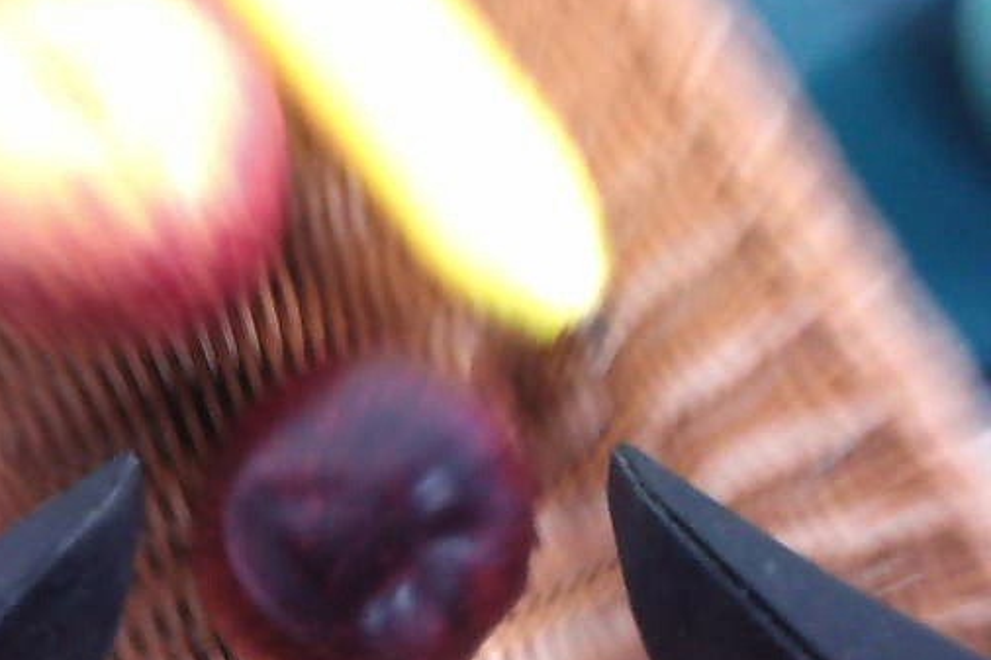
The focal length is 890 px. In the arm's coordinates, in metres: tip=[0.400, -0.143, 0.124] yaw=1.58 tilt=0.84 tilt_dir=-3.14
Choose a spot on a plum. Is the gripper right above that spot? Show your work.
Plum: pixel (377, 555)
Where the gripper would land: (386, 501)
Gap right in the picture ~ -0.002 m
Gap up in the picture ~ -0.007 m
Picture right, in the arm's axes = (cos(yaw), sin(yaw)) = (cos(1.58), sin(1.58)) = (-0.009, 1.000)
Picture up, in the arm's axes = (-sin(yaw), cos(yaw)) = (-1.000, -0.009)
Move = gap right * picture right + gap up * picture up = -0.002 * (-0.009, 1.000) + (-0.007) * (-1.000, -0.009) = (0.007, -0.002) m
Goal = tip + move = (0.400, -0.143) + (0.007, -0.002) = (0.407, -0.145) m
Length of the move = sqrt(0.007**2 + (-0.002)**2) = 0.007 m
Lined up (within 0.02 m)? 0.007 < 0.02, so yes
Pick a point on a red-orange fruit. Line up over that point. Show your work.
Red-orange fruit: pixel (79, 134)
Where the gripper would land: (386, 501)
Gap right in the picture ~ -0.050 m
Gap up in the picture ~ 0.058 m
Picture right, in the arm's axes = (cos(yaw), sin(yaw)) = (cos(1.58), sin(1.58)) = (-0.009, 1.000)
Picture up, in the arm's axes = (-sin(yaw), cos(yaw)) = (-1.000, -0.009)
Move = gap right * picture right + gap up * picture up = -0.050 * (-0.009, 1.000) + 0.058 * (-1.000, -0.009) = (-0.058, -0.051) m
Goal = tip + move = (0.400, -0.143) + (-0.058, -0.051) = (0.342, -0.194) m
Length of the move = sqrt((-0.058)**2 + (-0.051)**2) = 0.077 m
Lined up already (within 0.02 m)? 0.077 >= 0.02, so no
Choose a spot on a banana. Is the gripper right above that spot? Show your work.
Banana: pixel (384, 63)
Where the gripper would land: (386, 501)
Gap right in the picture ~ 0.001 m
Gap up in the picture ~ 0.093 m
Picture right, in the arm's axes = (cos(yaw), sin(yaw)) = (cos(1.58), sin(1.58)) = (-0.009, 1.000)
Picture up, in the arm's axes = (-sin(yaw), cos(yaw)) = (-1.000, -0.009)
Move = gap right * picture right + gap up * picture up = 0.001 * (-0.009, 1.000) + 0.093 * (-1.000, -0.009) = (-0.093, 0.000) m
Goal = tip + move = (0.400, -0.143) + (-0.093, 0.000) = (0.307, -0.143) m
Length of the move = sqrt((-0.093)**2 + 0.000**2) = 0.093 m
Lined up (within 0.02 m)? 0.093 >= 0.02, so no
